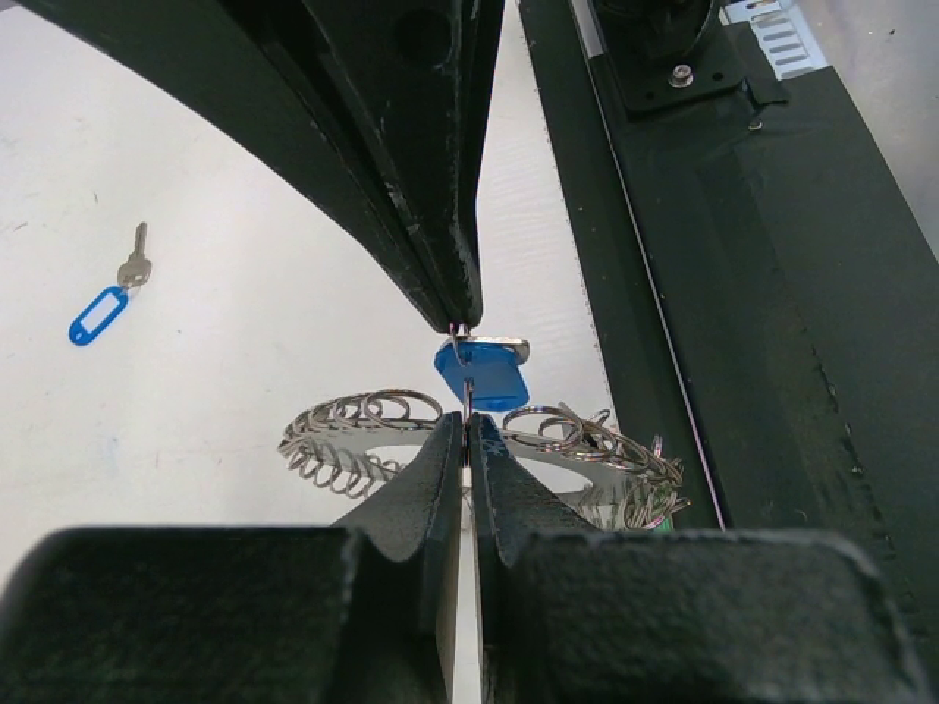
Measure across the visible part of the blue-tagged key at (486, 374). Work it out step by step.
Physical size: about 2.3 cm
Opposite edges: (440, 374), (520, 374)
Size in the image = 520 - 440 = 80 px
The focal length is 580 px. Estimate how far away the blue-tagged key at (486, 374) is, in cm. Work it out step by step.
Distance from the camera = focal length * physical size / size in the image = 580 * 2.3 / 80 = 16.7 cm
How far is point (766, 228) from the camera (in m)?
0.304
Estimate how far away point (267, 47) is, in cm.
7.2
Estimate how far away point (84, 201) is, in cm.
44.1
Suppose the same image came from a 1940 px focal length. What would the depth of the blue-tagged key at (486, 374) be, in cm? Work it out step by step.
Distance from the camera = focal length * physical size / size in the image = 1940 * 2.3 / 80 = 55.8 cm
